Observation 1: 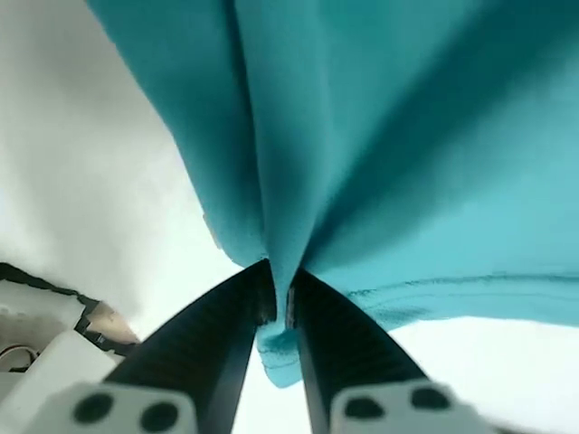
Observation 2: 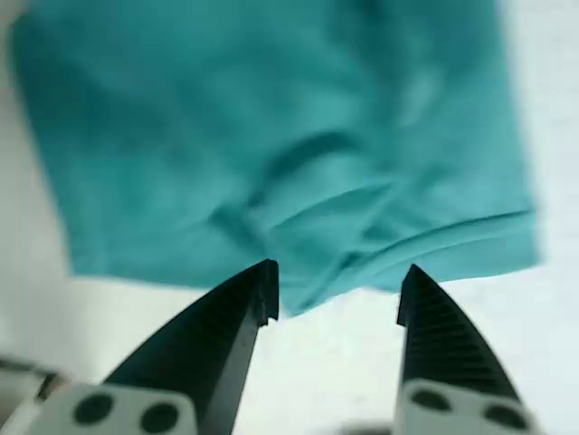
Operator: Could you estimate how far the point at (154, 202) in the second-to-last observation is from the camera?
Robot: 0.175 metres
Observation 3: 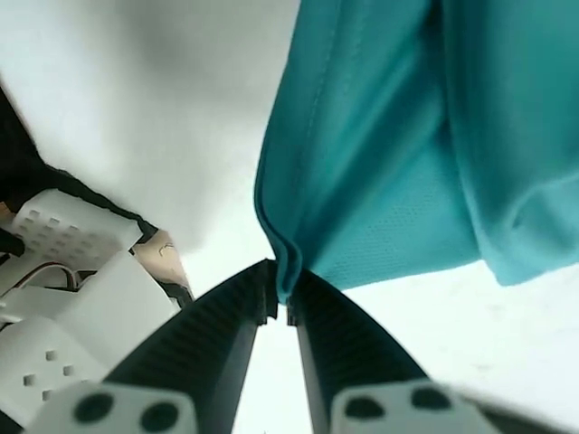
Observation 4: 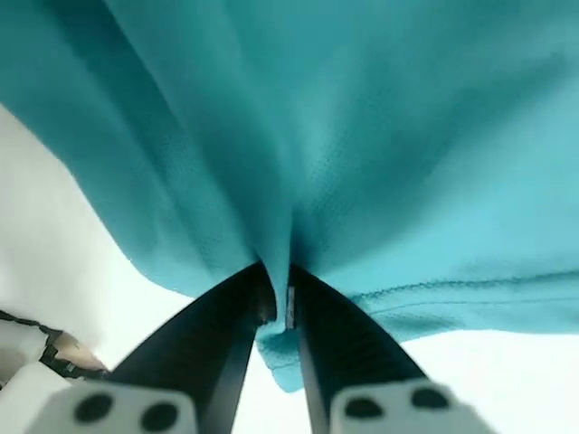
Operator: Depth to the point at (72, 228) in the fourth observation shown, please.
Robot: 0.178 metres
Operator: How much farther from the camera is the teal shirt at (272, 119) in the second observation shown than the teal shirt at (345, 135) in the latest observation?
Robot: 0.030 metres
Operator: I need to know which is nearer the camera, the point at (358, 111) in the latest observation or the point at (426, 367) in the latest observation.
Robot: the point at (358, 111) in the latest observation
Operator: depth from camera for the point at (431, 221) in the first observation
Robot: 0.133 metres
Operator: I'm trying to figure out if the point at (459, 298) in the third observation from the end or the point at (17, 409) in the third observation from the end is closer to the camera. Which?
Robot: the point at (459, 298) in the third observation from the end
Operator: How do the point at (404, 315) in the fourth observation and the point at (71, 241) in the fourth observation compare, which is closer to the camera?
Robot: the point at (404, 315) in the fourth observation
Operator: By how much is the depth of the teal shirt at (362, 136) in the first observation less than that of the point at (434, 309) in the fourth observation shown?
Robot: 0.023 metres
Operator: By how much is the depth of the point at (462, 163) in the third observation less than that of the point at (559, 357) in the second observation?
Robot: 0.068 metres
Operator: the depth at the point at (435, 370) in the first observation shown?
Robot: 0.196 metres
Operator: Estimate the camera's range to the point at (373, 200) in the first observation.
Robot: 0.137 metres
